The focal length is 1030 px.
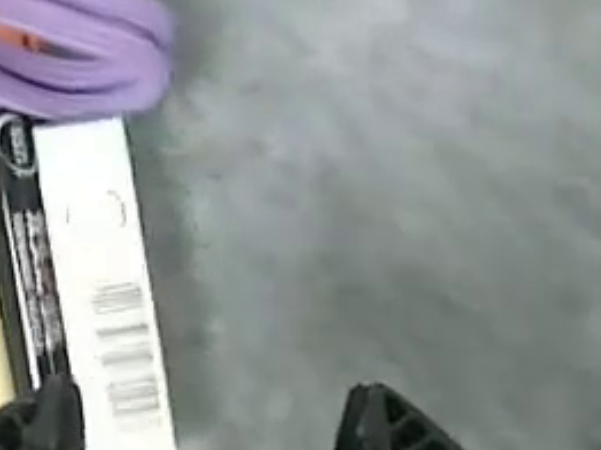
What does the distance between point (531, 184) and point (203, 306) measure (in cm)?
6.8

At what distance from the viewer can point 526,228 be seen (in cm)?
20.6

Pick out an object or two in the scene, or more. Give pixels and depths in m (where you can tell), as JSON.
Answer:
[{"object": "purple cord", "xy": [24, 5]}, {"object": "black marker", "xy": [30, 235], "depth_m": 0.182}]

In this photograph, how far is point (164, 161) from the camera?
194 mm

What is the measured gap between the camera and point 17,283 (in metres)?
0.183

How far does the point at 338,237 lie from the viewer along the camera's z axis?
20.0cm

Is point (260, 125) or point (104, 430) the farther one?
point (260, 125)

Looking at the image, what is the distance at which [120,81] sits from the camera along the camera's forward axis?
0.582ft

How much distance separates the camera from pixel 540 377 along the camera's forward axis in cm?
20.5

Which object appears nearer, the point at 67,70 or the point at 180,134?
the point at 67,70

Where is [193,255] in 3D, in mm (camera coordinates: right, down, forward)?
(-20, 6, 195)

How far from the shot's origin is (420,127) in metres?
0.203

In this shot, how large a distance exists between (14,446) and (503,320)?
0.113 m

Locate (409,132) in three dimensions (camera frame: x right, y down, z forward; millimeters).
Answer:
(21, -18, 203)

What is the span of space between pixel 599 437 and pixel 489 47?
78 millimetres

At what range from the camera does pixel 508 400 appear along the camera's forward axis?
204mm

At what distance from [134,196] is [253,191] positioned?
2.7cm
